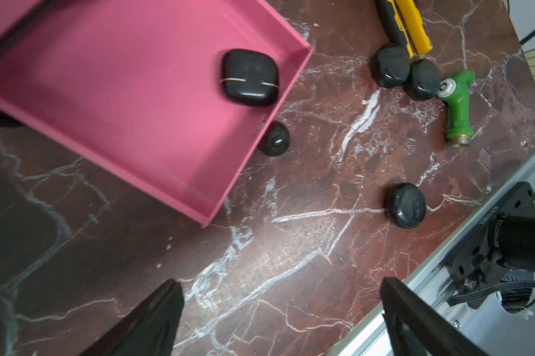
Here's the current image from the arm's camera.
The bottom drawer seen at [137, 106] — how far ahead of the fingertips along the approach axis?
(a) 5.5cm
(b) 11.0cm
(b) 11.0cm
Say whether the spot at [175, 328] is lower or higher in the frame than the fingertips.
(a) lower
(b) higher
(a) lower
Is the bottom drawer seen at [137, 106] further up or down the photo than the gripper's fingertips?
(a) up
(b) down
(a) up
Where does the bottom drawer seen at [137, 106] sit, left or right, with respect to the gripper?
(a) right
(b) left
(b) left
